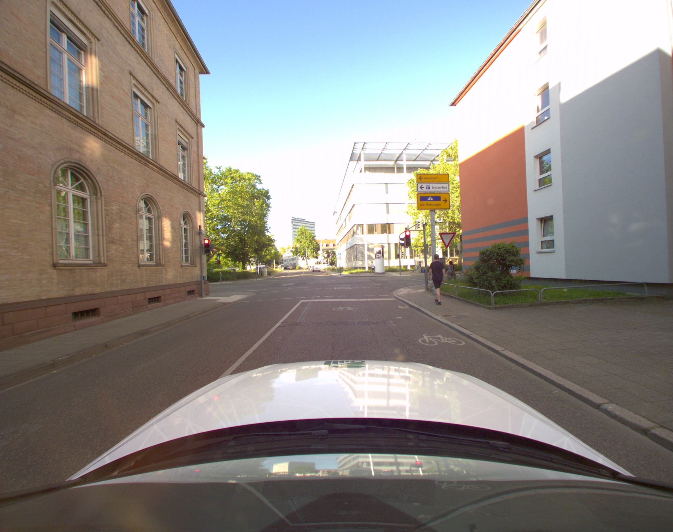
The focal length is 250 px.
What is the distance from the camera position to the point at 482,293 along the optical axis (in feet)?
31.6

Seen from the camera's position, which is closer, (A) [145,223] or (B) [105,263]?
(B) [105,263]

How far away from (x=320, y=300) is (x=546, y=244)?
10.5 meters

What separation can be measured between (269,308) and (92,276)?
527 centimetres

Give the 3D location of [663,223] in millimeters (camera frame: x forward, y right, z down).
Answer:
(7241, 9270, -1159)

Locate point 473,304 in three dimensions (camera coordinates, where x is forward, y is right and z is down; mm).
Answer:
(8508, 4468, 1323)

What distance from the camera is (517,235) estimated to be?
12.5 metres

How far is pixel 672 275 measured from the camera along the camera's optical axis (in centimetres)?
722

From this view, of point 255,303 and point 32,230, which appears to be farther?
point 255,303

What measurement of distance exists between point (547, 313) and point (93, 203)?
1333cm

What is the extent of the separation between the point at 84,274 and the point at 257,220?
2698 cm

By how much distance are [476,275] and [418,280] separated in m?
11.8

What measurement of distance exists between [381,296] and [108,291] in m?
10.3

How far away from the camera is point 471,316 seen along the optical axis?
22.5 ft

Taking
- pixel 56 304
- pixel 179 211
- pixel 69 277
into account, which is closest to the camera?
pixel 56 304

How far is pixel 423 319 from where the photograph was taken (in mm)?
7225

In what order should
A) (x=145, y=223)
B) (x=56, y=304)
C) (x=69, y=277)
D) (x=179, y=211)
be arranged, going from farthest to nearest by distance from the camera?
(x=179, y=211) > (x=145, y=223) > (x=69, y=277) > (x=56, y=304)

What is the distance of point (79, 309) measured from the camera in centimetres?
687

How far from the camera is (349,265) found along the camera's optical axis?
58305mm

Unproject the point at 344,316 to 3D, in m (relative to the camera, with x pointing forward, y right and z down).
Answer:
(7.66, 0.10, 1.56)

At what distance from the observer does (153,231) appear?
35.1ft

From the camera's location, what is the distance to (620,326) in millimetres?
4982

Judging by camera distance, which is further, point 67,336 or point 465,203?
point 465,203
